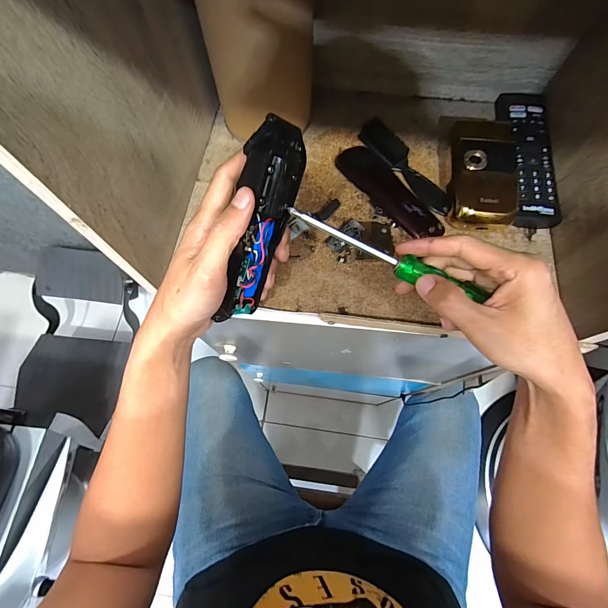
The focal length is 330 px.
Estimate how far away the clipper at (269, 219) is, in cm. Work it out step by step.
Opposite edges: (281, 118), (245, 314)
Real span across the view ≈ 16.4 cm
Span in pixels = √((281 − 245)² + (314 − 118)²) = 199 px
Depth = focal length × real span ÷ span in pixels = 330 × 16.4 ÷ 199 = 27.2 cm
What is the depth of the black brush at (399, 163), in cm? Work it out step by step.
Opposite edges: (364, 123), (448, 208)
Real span across the view ≈ 13.2 cm
Span in pixels = √((448 − 364)² + (208 − 123)²) = 120 px
Depth = focal length × real span ÷ span in pixels = 330 × 13.2 ÷ 120 = 36.3 cm
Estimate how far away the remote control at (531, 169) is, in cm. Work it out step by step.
Opposite edges: (517, 93), (537, 229)
Real span across the view ≈ 14.9 cm
Span in pixels = √((537 − 517)² + (229 − 93)²) = 137 px
Depth = focal length × real span ÷ span in pixels = 330 × 14.9 ÷ 137 = 35.9 cm
